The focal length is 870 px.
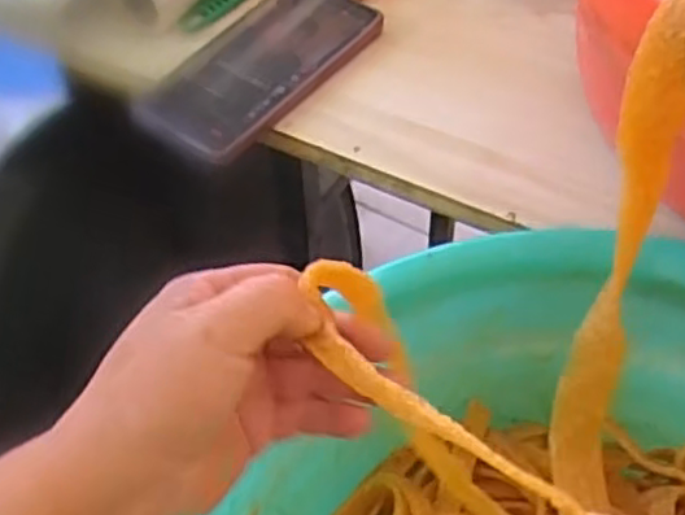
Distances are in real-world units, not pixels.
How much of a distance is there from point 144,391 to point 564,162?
33.2cm

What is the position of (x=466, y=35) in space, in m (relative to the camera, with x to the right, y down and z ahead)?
(0.084, -0.150, 0.600)

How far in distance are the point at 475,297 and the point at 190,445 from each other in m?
0.242

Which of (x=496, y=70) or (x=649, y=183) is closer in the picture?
(x=649, y=183)

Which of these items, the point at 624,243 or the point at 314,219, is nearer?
the point at 624,243

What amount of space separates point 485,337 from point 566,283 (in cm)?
5.6

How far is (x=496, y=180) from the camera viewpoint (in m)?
0.520

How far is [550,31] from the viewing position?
0.601 meters

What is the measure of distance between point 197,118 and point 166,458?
0.918ft

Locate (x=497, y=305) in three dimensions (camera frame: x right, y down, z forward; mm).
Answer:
(88, 27, 499)

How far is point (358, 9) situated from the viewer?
1.968 feet

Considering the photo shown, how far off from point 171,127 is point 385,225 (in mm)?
894

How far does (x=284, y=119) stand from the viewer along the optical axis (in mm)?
529

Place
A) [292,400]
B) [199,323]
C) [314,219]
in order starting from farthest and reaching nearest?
[314,219] → [292,400] → [199,323]

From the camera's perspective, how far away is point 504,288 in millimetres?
491

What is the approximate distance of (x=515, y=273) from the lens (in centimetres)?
48.6

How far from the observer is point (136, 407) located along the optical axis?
11.10 inches

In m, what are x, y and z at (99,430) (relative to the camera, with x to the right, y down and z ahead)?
(-0.080, 0.057, 0.279)

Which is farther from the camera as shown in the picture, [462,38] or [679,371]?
[462,38]

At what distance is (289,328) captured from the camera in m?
0.311

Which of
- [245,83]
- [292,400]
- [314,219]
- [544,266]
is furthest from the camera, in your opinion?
[314,219]

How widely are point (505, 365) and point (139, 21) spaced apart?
0.322 m

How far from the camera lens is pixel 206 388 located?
11.43 inches
